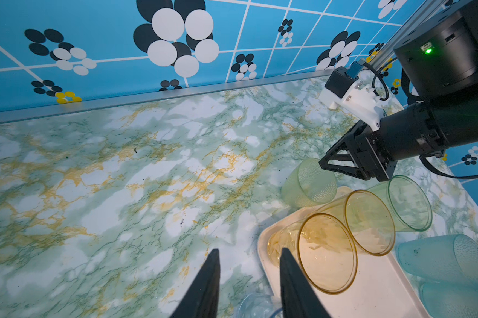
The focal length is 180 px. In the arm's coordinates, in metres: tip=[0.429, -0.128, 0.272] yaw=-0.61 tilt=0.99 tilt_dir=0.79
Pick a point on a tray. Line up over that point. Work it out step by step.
Tray: pixel (379, 302)
Spot straight below the gripper: (206, 260)
Error right in the picture ~ 0.339 m
Error up in the picture ~ -0.066 m
Picture right, in the arm's axes = (cos(yaw), sin(yaw)) = (cos(-0.61), sin(-0.61)) = (0.820, -0.573)
Picture up, in the arm's axes = (-sin(yaw), cos(yaw)) = (0.573, 0.820)
Move = error right * picture right + error up * picture up = 0.339 * (0.820, -0.573) + (-0.066) * (0.573, 0.820) = (0.240, -0.248) m
New position = tip + move = (0.429, -0.128) + (0.240, -0.248) = (0.669, -0.376) m
Length of the move = sqrt(0.240**2 + (-0.248)**2) = 0.345 m
Lined up already (within 0.02 m)? 0.345 >= 0.02, so no
